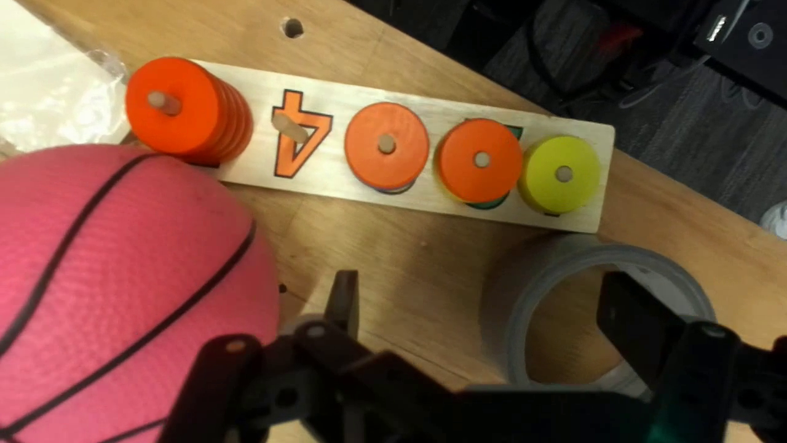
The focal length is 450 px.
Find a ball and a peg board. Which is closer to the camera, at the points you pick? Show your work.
Ball: at (138, 269), depth ≈ 12.6 cm
Peg board: at (315, 173), depth ≈ 21.3 cm
Depths: 12.6 < 21.3
Answer: ball
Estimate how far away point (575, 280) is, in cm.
23.5
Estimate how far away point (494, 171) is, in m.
0.195
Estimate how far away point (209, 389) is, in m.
0.092
